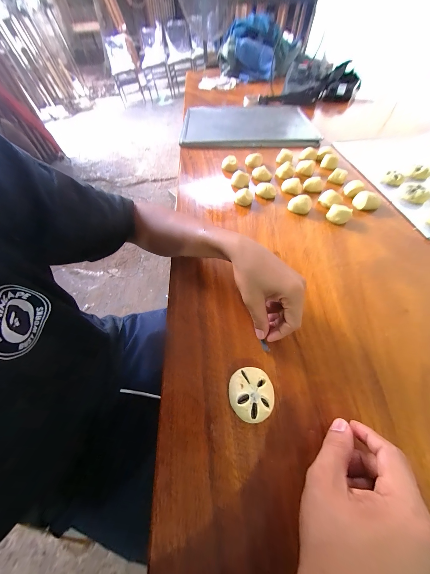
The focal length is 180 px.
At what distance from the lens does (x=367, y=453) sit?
178 mm

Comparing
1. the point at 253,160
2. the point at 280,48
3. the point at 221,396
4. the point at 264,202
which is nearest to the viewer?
the point at 221,396

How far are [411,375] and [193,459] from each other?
0.285 meters

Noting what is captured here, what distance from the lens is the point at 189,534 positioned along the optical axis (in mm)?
166

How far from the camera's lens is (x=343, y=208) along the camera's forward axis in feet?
1.227

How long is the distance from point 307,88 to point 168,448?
120.6cm

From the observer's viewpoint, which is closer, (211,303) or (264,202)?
(211,303)

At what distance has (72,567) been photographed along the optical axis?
0.592m

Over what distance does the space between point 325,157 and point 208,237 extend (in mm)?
483

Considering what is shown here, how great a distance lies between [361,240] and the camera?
0.352 m

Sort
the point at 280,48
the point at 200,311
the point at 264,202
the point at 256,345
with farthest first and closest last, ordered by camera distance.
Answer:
the point at 280,48 → the point at 264,202 → the point at 200,311 → the point at 256,345

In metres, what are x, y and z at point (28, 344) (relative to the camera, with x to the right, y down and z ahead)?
(-0.228, 0.070, 0.225)

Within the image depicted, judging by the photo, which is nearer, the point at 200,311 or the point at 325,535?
the point at 325,535

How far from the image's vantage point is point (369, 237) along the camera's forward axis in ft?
1.167

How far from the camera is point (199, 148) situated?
0.581 metres

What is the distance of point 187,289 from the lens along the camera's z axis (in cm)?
30.4

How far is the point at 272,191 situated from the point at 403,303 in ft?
1.083

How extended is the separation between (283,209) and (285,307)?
0.288 metres

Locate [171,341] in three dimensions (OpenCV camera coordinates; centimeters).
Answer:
(-6.1, 7.6, 25.7)

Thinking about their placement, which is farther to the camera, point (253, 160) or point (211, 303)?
point (253, 160)

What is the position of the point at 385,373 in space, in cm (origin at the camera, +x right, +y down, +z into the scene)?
(21.9, 11.1, 23.7)

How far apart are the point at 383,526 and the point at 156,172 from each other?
263.9 centimetres

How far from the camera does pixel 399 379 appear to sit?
0.764 feet
